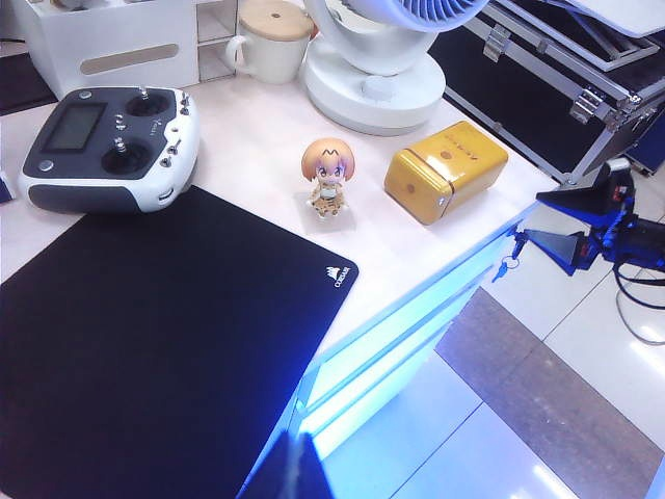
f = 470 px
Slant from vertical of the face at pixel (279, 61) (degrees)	8
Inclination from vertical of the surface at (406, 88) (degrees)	88
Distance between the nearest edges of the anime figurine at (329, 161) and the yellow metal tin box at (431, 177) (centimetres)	7.4
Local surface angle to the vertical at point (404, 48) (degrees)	47
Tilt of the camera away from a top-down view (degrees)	40
